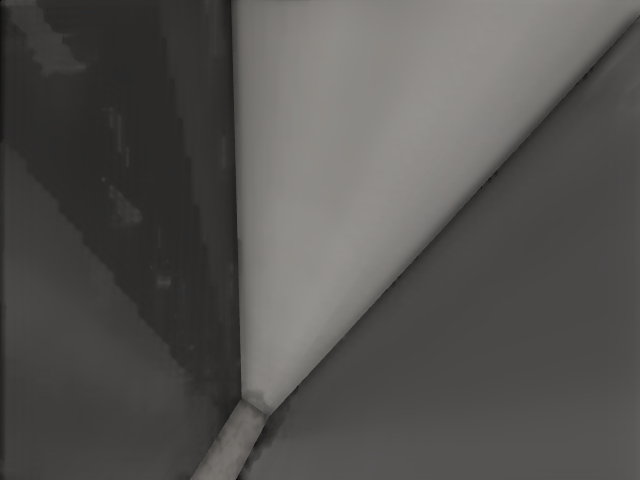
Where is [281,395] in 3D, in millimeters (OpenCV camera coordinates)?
(-85, 343, 527)

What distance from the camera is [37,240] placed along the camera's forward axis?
76 mm

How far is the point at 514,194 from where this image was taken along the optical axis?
68 mm

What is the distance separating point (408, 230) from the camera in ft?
0.399

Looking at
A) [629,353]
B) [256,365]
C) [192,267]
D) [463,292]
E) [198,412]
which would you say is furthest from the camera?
[256,365]

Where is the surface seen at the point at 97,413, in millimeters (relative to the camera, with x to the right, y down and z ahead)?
(-138, 108, 148)

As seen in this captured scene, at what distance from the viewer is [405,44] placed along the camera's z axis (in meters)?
0.079

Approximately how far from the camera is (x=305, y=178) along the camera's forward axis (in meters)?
0.131

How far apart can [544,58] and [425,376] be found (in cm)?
9.4

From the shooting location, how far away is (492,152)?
0.086 metres

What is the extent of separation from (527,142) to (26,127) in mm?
143

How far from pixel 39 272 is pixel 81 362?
64 mm

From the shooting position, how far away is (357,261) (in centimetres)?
15.3

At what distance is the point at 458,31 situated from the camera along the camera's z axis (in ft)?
0.234

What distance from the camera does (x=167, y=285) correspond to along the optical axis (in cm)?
14.7

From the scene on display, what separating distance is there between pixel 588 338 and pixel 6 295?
5.57 inches

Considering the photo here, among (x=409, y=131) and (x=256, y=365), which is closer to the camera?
(x=409, y=131)

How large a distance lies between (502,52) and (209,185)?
13.6 cm

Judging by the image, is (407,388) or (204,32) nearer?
(407,388)

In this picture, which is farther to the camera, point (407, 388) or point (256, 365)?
point (256, 365)

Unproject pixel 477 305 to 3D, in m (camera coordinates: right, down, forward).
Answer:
(0.038, 0.016, 0.057)

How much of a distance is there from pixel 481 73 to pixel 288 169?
90 millimetres

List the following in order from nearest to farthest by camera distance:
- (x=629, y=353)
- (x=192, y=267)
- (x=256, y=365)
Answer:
(x=629, y=353)
(x=192, y=267)
(x=256, y=365)
